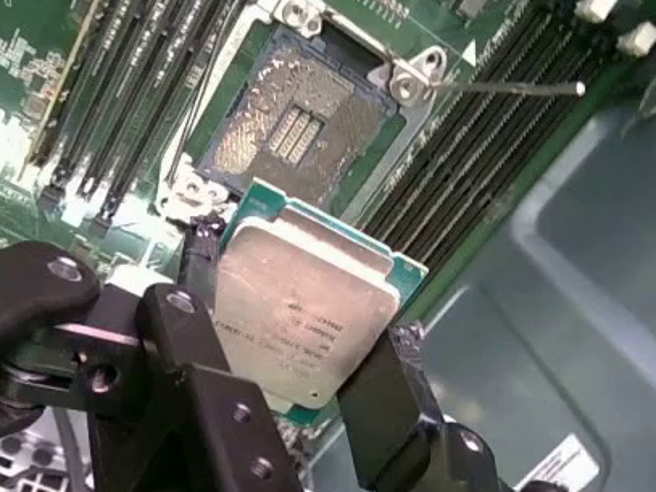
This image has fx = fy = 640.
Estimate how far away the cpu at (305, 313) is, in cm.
15.4
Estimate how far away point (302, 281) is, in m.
0.144
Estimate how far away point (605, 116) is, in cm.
23.4
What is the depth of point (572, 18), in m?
0.205
